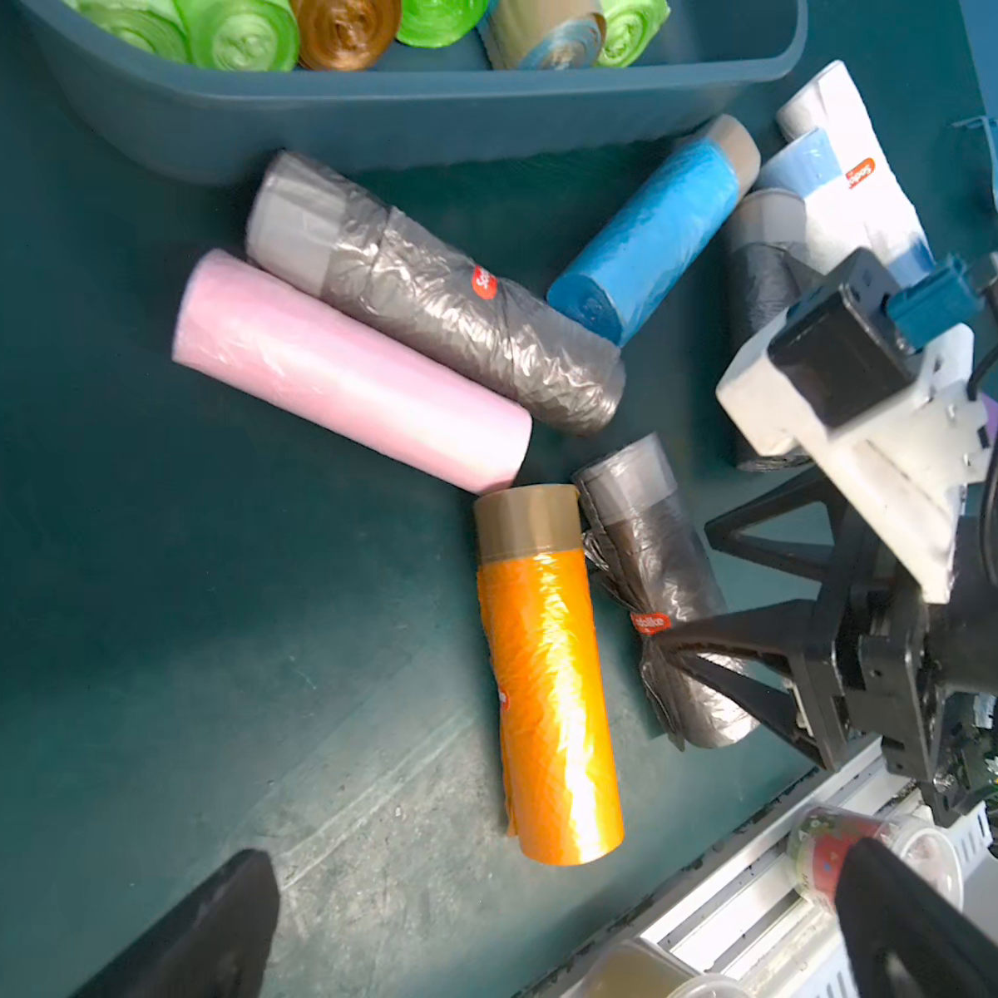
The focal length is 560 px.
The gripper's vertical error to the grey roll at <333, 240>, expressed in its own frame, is 8.6 cm up.
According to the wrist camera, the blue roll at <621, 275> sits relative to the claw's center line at 7.1 cm up.
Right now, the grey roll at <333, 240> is 19.5 cm from the gripper tips.
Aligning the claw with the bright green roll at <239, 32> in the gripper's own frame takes 11.1 cm left and 14.7 cm up.
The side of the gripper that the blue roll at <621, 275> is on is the right.
